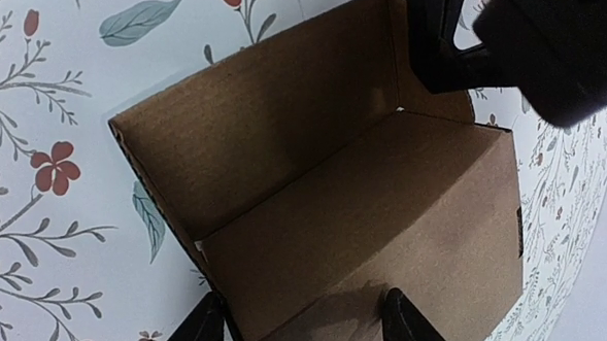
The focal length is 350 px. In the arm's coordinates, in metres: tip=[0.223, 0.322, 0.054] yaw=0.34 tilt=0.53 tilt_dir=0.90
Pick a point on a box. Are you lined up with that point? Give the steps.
Box: at (321, 184)
Spot straight below the gripper: (302, 307)
Error right in the image ≈ 0.021 m
Error up in the image ≈ 0.026 m
Image right, in the arm's axes = (cos(yaw), sin(yaw)) = (cos(0.34), sin(0.34)) = (0.943, 0.333)
Image up, in the arm's axes = (-sin(yaw), cos(yaw)) = (-0.333, 0.943)
Move = error right · image right + error up · image up = 0.021 · (0.943, 0.333) + 0.026 · (-0.333, 0.943) = (0.011, 0.032) m
Goal = tip + move = (0.223, 0.322) + (0.011, 0.032) = (0.234, 0.354) m
Length of the move = √(0.011² + 0.032²) = 0.034 m
Lined up (within 0.02 m)? 0.034 ≥ 0.02, so no
